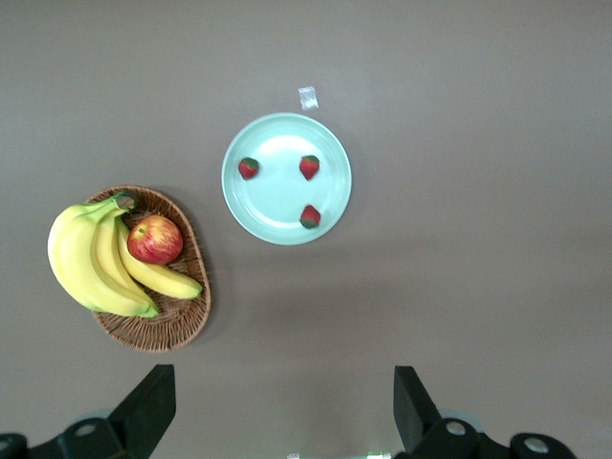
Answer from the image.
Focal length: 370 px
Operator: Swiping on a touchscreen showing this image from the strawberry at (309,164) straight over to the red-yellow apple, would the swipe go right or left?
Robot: left
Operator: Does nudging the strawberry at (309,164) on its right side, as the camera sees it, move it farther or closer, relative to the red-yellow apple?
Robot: closer
